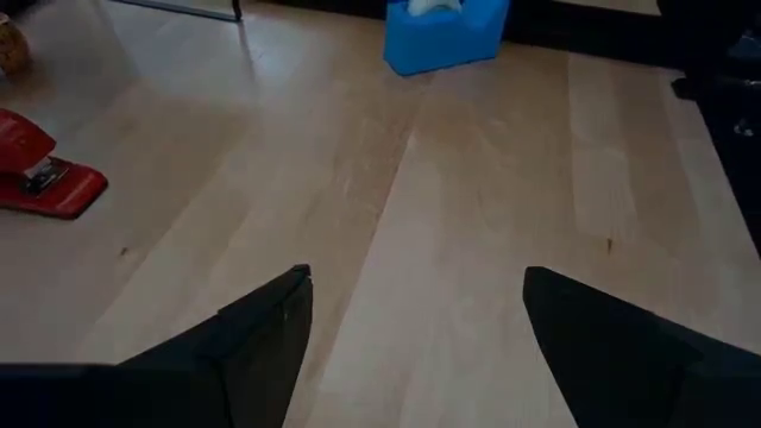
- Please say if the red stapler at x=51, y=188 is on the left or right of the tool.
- left
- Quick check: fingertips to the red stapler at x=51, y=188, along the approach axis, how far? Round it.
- 0.15 meters
